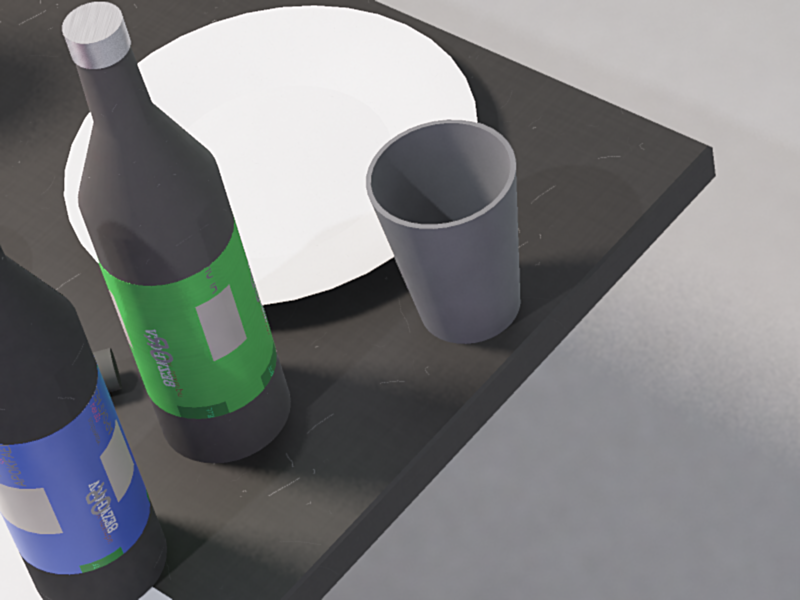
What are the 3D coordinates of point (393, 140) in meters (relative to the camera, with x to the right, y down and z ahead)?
(-0.004, -0.089, 1.470)

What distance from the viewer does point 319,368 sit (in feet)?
4.969

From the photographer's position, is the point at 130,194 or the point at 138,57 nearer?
the point at 130,194

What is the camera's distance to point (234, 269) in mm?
1394

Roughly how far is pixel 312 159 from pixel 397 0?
1.435 meters

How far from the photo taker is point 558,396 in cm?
259.9

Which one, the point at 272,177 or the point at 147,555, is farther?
the point at 272,177

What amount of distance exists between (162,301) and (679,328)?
1.316 meters

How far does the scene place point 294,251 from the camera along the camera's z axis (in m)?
1.575

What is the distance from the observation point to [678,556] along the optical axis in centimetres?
244.6

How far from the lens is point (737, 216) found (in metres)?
2.720

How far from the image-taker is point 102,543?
1381 millimetres

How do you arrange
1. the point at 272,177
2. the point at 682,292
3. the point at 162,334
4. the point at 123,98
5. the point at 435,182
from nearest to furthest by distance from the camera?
the point at 123,98, the point at 162,334, the point at 435,182, the point at 272,177, the point at 682,292

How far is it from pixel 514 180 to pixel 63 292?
313 mm

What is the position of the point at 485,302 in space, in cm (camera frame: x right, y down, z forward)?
(4.8, 0.1, 148.0)

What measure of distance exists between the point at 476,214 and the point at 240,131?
10.97 inches

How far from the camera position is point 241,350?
1426 millimetres
